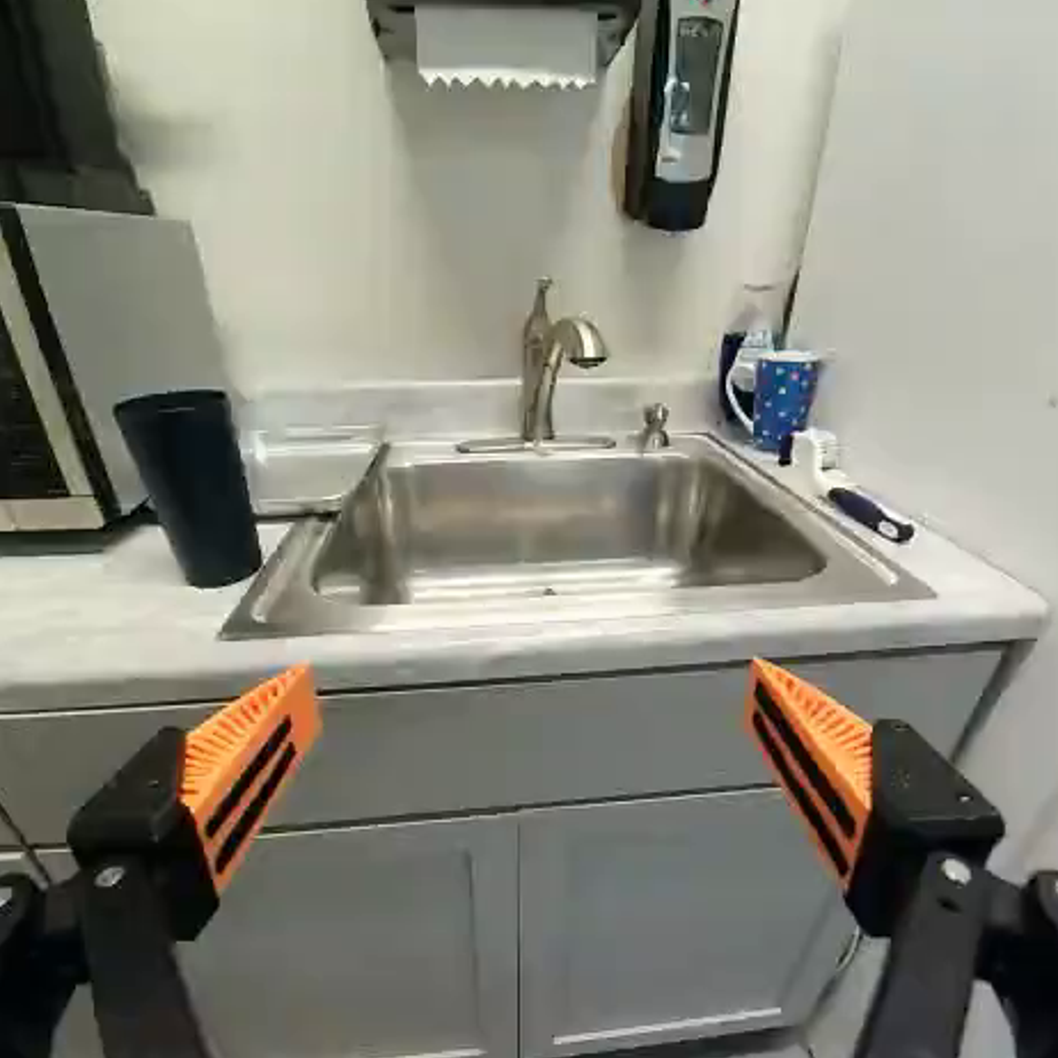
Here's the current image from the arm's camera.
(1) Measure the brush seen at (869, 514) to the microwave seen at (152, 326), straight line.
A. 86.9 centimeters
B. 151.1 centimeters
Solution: A. 86.9 centimeters
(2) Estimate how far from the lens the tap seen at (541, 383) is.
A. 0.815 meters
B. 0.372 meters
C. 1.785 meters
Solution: A. 0.815 meters
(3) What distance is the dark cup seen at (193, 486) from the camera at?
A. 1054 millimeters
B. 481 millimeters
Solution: B. 481 millimeters
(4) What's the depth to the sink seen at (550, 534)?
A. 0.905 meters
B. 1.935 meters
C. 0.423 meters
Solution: A. 0.905 meters
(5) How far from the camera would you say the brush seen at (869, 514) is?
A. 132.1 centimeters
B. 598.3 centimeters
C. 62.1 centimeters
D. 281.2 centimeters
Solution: C. 62.1 centimeters
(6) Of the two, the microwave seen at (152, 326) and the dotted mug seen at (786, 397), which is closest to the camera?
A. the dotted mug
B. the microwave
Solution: B. the microwave
